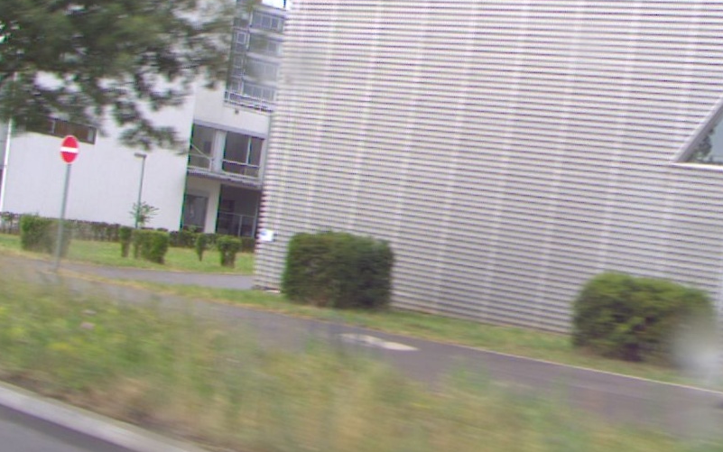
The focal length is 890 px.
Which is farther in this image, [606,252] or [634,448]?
[606,252]

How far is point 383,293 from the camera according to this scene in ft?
58.9

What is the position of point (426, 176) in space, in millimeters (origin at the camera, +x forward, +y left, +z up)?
(20191, -1485, 1075)

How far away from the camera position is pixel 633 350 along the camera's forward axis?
13.1m

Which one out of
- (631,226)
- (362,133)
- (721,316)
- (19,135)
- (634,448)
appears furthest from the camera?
(362,133)

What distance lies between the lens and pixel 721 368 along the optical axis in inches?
598

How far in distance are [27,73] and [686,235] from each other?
11670mm

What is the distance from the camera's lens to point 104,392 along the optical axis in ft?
26.1

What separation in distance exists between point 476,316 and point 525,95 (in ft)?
15.4

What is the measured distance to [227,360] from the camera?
25.9ft

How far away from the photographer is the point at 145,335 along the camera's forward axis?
9245 mm

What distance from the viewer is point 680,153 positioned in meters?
16.8

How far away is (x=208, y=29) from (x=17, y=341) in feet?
14.7

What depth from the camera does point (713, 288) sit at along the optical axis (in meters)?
16.2

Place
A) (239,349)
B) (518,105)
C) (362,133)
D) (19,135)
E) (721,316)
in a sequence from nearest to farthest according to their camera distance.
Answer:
1. (239,349)
2. (19,135)
3. (721,316)
4. (518,105)
5. (362,133)

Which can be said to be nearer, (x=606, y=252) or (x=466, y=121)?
(x=606, y=252)

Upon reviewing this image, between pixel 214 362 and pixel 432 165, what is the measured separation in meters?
12.8

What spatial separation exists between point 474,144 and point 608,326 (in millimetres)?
7114

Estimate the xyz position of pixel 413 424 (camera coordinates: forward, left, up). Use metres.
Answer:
(7.46, -0.44, -1.60)

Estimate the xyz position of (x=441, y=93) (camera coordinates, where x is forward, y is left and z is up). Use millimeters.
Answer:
(20123, -1827, 2841)

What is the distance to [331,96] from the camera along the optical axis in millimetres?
21890

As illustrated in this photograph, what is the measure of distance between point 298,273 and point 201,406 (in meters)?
10.1

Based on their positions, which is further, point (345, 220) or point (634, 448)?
point (345, 220)
